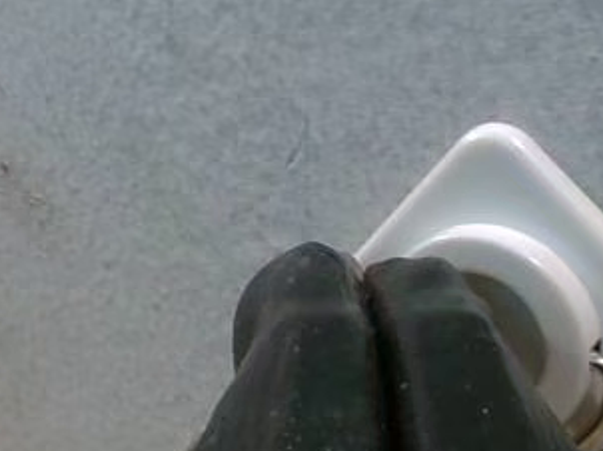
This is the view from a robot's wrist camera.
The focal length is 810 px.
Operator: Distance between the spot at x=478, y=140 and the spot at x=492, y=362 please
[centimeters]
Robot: 3.7 centimeters
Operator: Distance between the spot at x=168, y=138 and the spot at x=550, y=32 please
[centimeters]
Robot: 7.3 centimeters
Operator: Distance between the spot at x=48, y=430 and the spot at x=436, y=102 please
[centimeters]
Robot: 13.8 centimeters
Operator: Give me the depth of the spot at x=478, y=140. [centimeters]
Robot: 10.7 centimeters
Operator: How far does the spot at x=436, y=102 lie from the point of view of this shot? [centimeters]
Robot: 11.2 centimeters
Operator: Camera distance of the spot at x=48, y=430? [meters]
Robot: 0.201 meters
